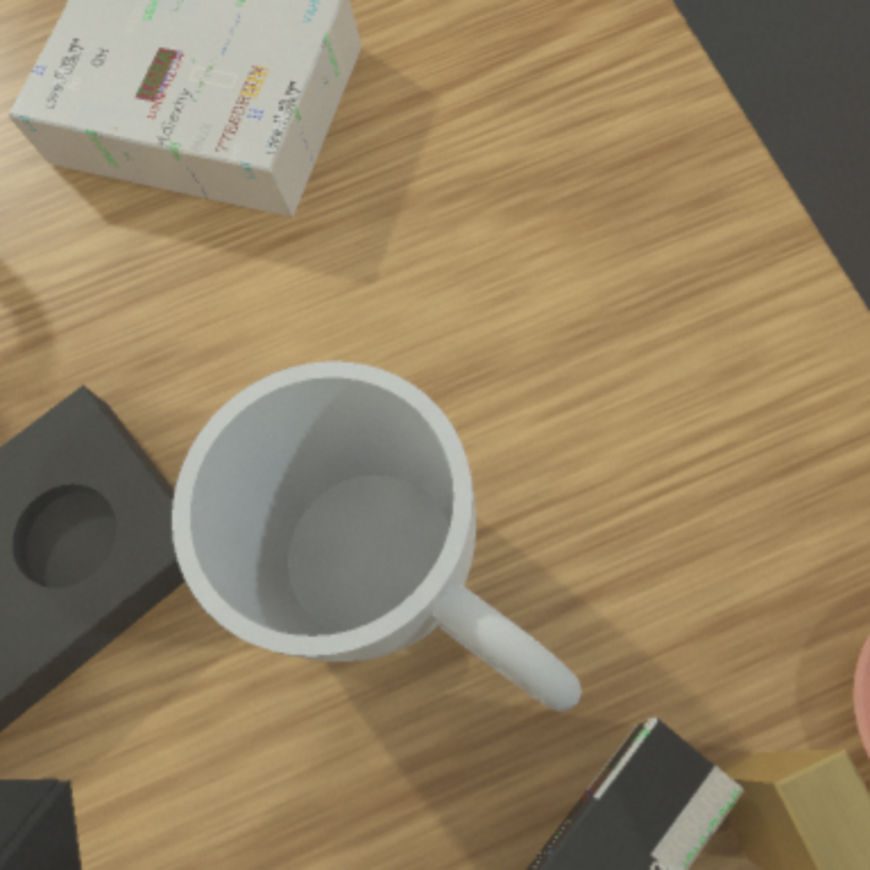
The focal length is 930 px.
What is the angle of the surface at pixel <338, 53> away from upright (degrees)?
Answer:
0°
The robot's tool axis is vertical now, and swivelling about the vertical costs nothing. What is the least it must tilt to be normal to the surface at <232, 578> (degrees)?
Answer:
86°
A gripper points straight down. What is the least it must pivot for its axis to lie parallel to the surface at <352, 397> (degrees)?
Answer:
2°
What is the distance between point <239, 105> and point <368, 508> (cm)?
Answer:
14.2 centimetres
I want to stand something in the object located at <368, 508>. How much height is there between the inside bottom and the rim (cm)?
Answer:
6.3 centimetres
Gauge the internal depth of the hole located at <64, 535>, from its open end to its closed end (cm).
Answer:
0.8 centimetres
